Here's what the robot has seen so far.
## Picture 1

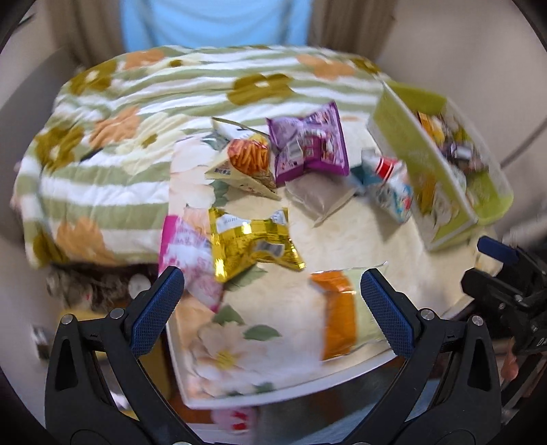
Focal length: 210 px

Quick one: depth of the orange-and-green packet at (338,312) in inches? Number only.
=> 8.4
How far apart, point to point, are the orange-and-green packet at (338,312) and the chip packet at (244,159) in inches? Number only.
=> 8.7
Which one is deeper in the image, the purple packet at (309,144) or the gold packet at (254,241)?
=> purple packet
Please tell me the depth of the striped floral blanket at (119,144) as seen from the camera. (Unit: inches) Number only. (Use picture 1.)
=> 23.3
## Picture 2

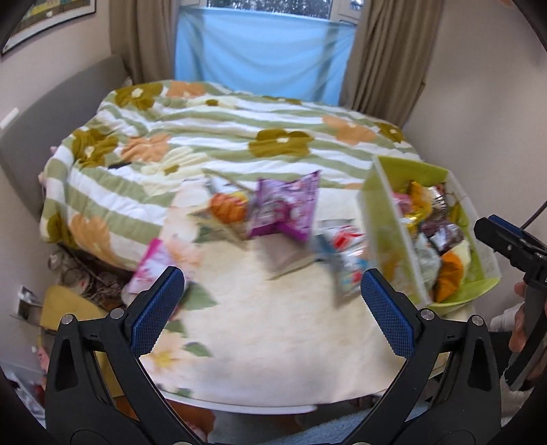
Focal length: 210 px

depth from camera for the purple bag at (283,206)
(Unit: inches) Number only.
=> 13.3
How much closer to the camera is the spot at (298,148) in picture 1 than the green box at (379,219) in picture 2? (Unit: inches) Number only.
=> 2.4
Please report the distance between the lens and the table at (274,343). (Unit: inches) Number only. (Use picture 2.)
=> 10.6
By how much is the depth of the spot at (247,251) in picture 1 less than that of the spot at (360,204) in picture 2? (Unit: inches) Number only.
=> 8.8
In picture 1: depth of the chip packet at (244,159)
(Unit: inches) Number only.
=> 10.5
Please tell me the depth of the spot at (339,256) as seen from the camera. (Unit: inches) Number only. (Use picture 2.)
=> 11.8
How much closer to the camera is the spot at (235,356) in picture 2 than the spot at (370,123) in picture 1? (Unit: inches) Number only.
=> 6.1
